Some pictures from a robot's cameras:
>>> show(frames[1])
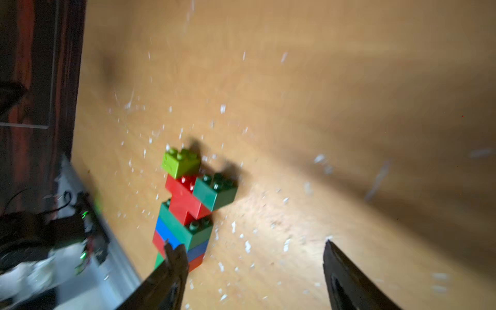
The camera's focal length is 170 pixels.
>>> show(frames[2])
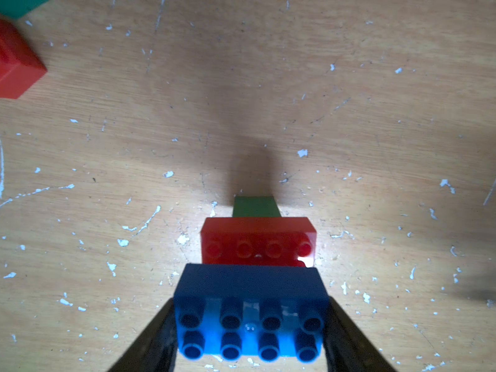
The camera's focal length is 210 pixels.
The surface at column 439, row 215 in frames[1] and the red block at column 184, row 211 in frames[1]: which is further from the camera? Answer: The red block at column 184, row 211 in frames[1].
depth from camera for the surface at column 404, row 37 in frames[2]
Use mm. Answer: 139 mm.
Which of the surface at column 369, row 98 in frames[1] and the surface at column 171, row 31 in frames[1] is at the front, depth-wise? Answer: The surface at column 369, row 98 in frames[1].
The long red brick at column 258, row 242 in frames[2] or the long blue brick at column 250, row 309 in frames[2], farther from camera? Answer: The long red brick.
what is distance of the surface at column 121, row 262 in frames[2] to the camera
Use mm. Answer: 177 mm.
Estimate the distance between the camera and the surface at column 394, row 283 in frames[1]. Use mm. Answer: 113 mm.
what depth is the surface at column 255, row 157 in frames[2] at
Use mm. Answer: 157 mm.
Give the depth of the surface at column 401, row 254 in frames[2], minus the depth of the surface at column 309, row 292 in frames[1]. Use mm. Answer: 43 mm.
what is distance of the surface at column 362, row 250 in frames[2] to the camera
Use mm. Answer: 183 mm.
